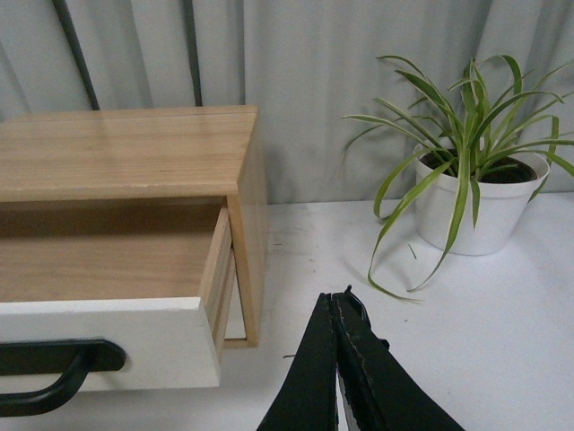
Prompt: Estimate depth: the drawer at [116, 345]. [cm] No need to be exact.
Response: Approximately 21 centimetres.

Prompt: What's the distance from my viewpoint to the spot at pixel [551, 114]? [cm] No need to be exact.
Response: About 56 centimetres.

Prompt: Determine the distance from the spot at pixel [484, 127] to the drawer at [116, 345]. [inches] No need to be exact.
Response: 20 inches or so.

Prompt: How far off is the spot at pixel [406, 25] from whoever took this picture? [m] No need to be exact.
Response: About 0.51 metres.

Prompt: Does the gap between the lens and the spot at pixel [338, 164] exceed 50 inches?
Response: no

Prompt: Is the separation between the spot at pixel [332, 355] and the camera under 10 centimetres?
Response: yes

